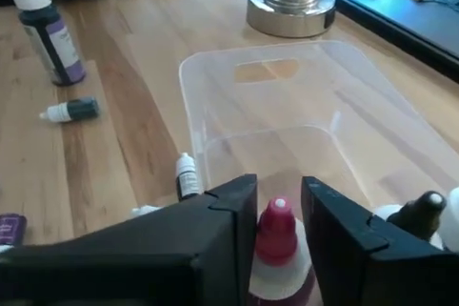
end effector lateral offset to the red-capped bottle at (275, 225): Left: 0.2in
